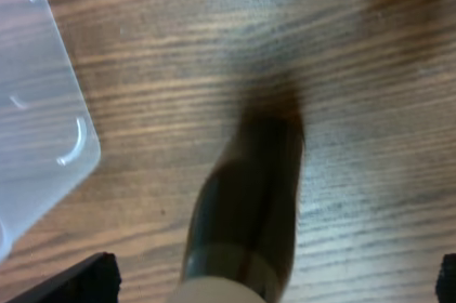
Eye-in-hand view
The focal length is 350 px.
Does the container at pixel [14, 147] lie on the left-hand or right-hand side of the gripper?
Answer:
Left
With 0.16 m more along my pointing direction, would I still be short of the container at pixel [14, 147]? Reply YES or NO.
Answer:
NO
